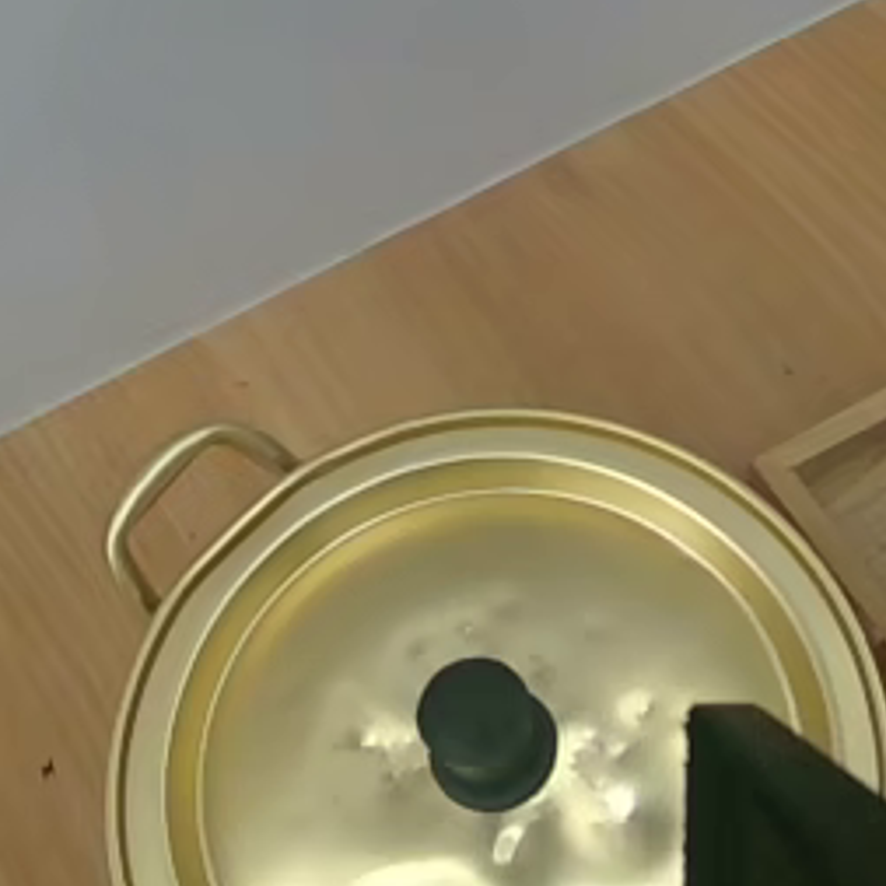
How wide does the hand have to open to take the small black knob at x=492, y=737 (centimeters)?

My estimate is 2.5cm.

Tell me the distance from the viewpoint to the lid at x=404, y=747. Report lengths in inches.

Roughly 11.7in.

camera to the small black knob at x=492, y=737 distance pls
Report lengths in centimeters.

Approximately 27.1cm.

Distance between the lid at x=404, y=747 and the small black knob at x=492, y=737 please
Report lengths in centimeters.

Roughly 3.3cm in a straight line.

